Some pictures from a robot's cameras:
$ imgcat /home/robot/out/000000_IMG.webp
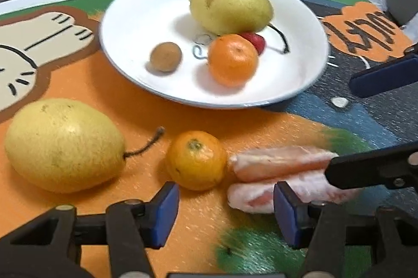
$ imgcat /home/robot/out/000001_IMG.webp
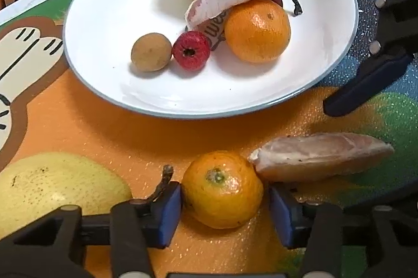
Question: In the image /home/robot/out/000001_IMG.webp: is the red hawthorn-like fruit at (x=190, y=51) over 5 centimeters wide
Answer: No

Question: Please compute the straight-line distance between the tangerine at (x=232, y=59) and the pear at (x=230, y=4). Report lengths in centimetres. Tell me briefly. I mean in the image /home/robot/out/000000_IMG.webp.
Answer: Straight line: 6.0 centimeters.

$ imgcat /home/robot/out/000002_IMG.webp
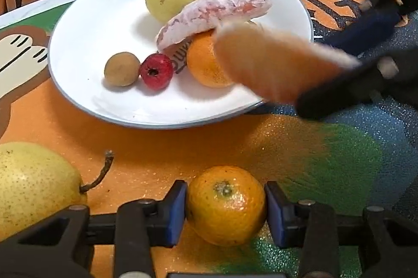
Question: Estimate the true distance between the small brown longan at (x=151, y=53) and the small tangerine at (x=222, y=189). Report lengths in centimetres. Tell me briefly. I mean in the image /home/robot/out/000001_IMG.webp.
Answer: Estimated: 10.4 centimeters.

